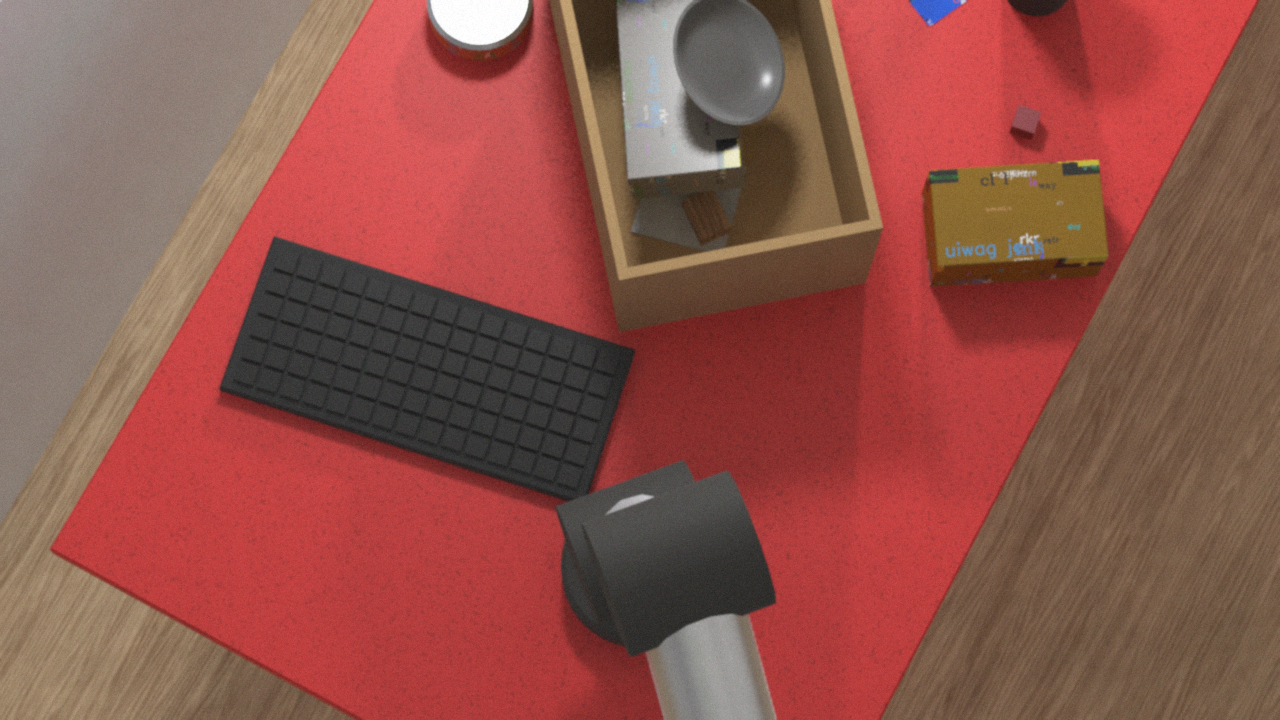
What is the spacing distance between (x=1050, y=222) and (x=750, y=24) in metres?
0.279

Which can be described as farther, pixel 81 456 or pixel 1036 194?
pixel 81 456

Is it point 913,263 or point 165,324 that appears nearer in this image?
point 913,263

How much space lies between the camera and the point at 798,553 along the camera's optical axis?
2.511 metres

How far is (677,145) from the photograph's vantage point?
2489mm

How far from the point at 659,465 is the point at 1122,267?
859 millimetres

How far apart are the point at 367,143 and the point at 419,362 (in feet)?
0.622

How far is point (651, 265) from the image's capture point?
93.91 inches

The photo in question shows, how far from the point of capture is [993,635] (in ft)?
10.310

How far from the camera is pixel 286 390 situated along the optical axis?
2.519 metres

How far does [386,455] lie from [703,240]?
0.301 metres

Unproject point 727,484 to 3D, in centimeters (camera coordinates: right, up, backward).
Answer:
(5.6, -7.9, -205.7)

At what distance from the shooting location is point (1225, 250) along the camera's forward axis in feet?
10.592

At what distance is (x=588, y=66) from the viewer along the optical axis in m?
2.593

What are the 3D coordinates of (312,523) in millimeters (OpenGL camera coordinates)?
(-255, -128, -2514)

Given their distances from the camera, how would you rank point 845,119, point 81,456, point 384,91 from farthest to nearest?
point 81,456 → point 384,91 → point 845,119

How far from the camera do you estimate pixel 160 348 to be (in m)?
3.200
